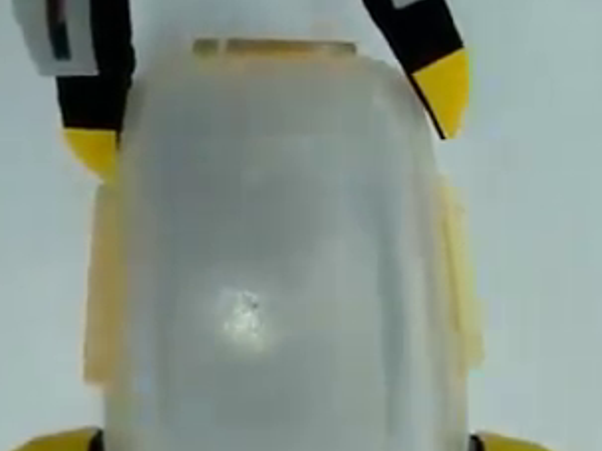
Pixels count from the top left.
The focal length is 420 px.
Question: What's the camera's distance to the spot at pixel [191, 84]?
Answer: 6.5 in

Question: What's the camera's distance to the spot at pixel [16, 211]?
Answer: 7.3 in

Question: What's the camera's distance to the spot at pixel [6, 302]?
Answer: 6.7 in

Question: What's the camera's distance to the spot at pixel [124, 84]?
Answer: 4.9 in

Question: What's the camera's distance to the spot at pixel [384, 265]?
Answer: 6.1 in

